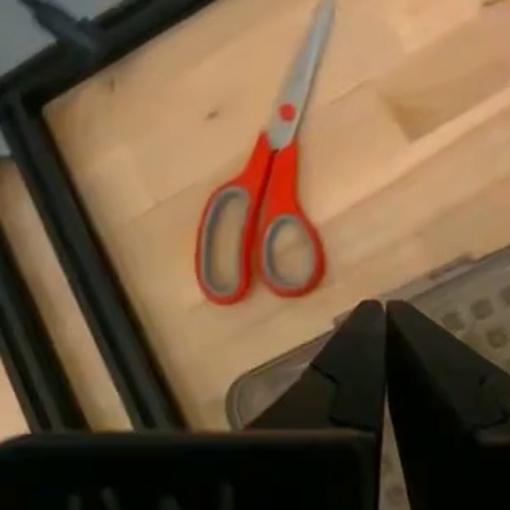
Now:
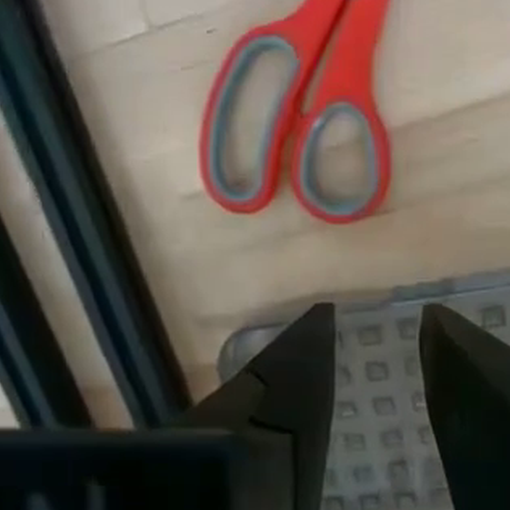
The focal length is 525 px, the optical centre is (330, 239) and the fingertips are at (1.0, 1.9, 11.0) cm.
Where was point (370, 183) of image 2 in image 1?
[312, 262]
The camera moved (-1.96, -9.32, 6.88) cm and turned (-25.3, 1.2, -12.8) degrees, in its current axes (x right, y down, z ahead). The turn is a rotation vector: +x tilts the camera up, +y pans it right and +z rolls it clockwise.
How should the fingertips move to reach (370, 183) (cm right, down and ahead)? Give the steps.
Same point in image 1: (312, 262)
Lens distortion: small
With the camera's turn undone = (312, 262) rotated by (25.3, -1.2, 12.8) degrees = (322, 14)
Shift in y = 14 - 183 = -169 px
Pixels from centre = 14 - 239 = -225 px
Depth = (focal length × move down - pixels from centre × move ahead) / shift = (525 × (-9.32) - (-225) × 6.88) / (-169) = (-4893 - (-1548)) / (-169) = -3345 / (-169) = 19.8 cm
Right of the camera = (x - centre x) × depth / focal length = (370 - 330) × 19.8 / 525 = 1.5 cm
Down from the camera = (y - centre y) × depth / focal length = (183 - 239) × 19.8 / 525 = -2.1 cm
Offset = (right, down, depth) - fingertips = (1.5, -2.1, 19.8) - (1.0, 1.9, 11.0) = (0.5, -4.0, 8.8) cm
Would the fingertips close on that exact spot? no
